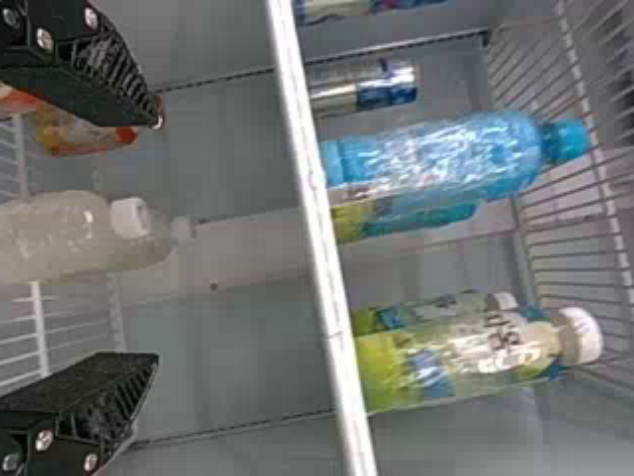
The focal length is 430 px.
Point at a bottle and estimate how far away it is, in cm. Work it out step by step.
Pixel: (442, 361)
Opposite edges: (472, 315), (488, 392)
Apparent size = sqrt((488 - 472)^2 + (392 - 315)^2) = 79 px
Actual size: about 5.4 cm
Depth = focal length * actual size / apparent size = 430 * 5.4 / 79 = 29.4 cm
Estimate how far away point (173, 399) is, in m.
0.583
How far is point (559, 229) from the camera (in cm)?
56.9
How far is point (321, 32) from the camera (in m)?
0.542
